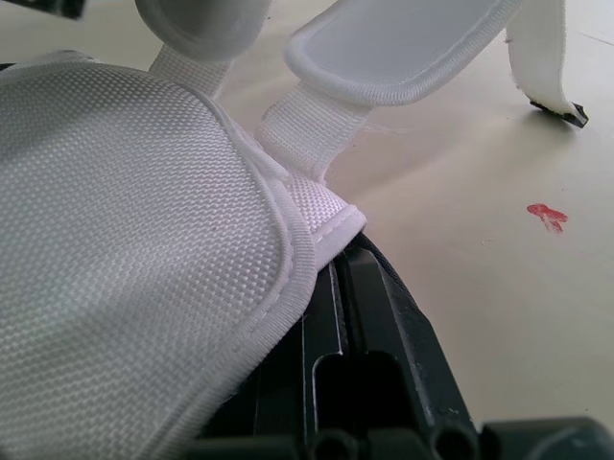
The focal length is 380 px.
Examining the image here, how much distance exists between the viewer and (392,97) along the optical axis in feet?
0.282

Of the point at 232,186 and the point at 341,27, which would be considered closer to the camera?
the point at 232,186

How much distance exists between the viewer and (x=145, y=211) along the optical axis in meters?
0.063

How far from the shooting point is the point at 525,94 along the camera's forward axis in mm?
153

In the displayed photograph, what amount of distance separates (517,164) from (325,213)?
0.090 m

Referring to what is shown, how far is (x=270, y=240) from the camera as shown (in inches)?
2.41

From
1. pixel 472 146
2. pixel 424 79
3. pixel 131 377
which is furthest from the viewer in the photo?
pixel 472 146

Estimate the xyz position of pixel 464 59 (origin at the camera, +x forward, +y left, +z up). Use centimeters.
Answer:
(8.6, -3.6, 4.0)

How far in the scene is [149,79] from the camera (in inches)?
2.90

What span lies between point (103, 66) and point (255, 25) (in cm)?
3.4

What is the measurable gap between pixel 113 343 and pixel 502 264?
0.323 ft

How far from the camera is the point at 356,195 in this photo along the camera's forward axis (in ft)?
0.419

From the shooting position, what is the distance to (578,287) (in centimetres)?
10.0

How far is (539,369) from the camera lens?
0.289ft

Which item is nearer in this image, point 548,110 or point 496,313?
point 496,313

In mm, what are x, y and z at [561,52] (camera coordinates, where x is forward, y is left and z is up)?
(125, -85, 60)

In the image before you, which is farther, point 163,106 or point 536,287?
point 536,287

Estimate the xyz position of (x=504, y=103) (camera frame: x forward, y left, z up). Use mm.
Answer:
(151, -79, 52)

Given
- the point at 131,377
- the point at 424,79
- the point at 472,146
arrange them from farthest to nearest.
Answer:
the point at 472,146 > the point at 424,79 > the point at 131,377

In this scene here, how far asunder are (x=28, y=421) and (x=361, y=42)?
97mm

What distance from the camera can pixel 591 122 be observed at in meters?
0.140

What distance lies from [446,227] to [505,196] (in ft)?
0.080
